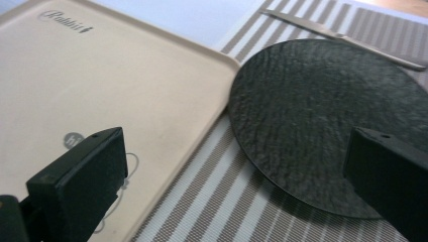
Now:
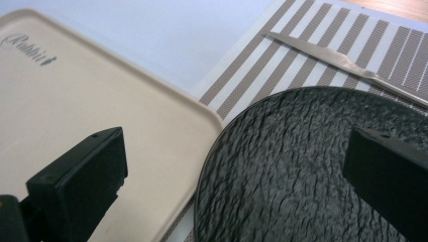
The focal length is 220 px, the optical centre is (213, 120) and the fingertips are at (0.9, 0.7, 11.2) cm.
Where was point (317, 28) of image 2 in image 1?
[301, 8]
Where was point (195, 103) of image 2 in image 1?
[218, 53]
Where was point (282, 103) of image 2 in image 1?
[282, 49]
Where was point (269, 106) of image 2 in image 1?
[273, 51]
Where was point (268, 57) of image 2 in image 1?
[266, 26]
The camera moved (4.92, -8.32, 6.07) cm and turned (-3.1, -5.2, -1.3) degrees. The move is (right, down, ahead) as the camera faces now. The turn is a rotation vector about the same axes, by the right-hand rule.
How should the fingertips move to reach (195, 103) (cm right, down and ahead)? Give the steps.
Match in image 1: (218, 53)
Lens distortion: small
Corrected for the turn = (218, 53) rotated by (3.1, 5.2, 1.3) degrees = (240, 40)
Disparity in y = 40 − 103 = -63 px
Pixels from centre = 40 − 120 = -80 px
Depth = (focal length × move down − pixels from centre × move ahead) / disparity = (220 × (-8.32) − (-80) × 6.07) / (-63) = (-1830.4 − (-485.6)) / (-63) = -1344.8 / (-63) = 21.3 cm
Right of the camera = (x − centre x) × depth / focal length = (195 − 213) × 21.3 / 220 = -1.7 cm
Down from the camera = (y − centre y) × depth / focal length = (103 − 120) × 21.3 / 220 = -1.6 cm
Offset = (right, down, depth) − fingertips = (-1.7, -1.6, 21.3) − (0.9, 0.7, 11.2) = (-2.6, -2.3, 10.1) cm
Between the fingers? no
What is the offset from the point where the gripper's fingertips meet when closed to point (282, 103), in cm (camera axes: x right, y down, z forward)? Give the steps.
Match in image 1: (282, 49)
Lens distortion: small
Corrected for the turn = (282, 49) rotated by (3.1, 5.2, 1.3) degrees = (308, 35)
Disparity in y = 35 − 103 = -68 px
Pixels from centre = 35 − 120 = -85 px
Depth = (focal length × move down − pixels from centre × move ahead) / disparity = (220 × (-8.32) − (-85) × 6.07) / (-68) = (-1830.4 − (-515.95)) / (-68) = -1314.45 / (-68) = 19.3 cm
Right of the camera = (x − centre x) × depth / focal length = (282 − 213) × 19.3 / 220 = 6.1 cm
Down from the camera = (y − centre y) × depth / focal length = (103 − 120) × 19.3 / 220 = -1.5 cm
Offset = (right, down, depth) − fingertips = (6.1, -1.5, 19.3) − (0.9, 0.7, 11.2) = (5.2, -2.2, 8.1) cm
Between the fingers? no
